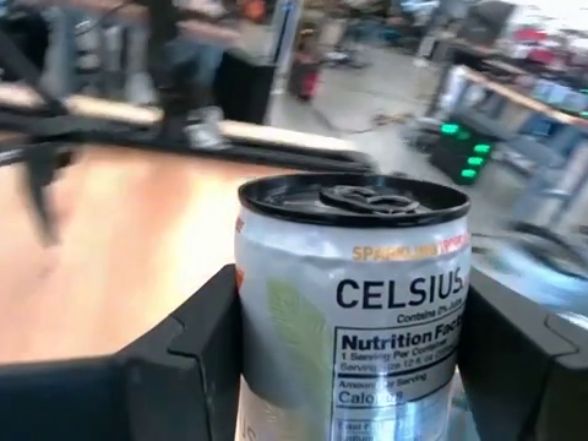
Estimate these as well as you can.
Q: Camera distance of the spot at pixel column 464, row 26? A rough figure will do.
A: Looks like 380 cm.
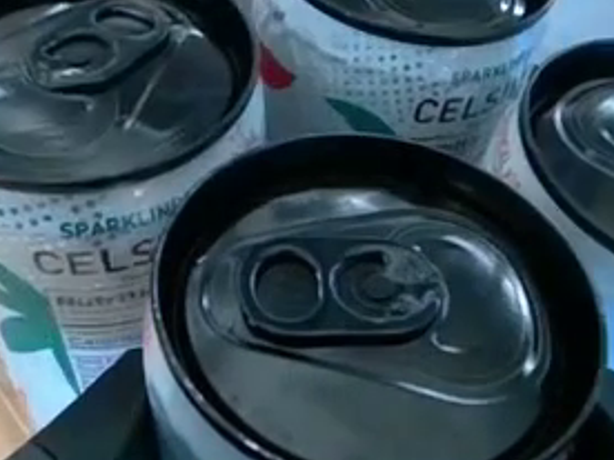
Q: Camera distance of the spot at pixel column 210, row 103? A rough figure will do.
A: Looks like 12 cm.
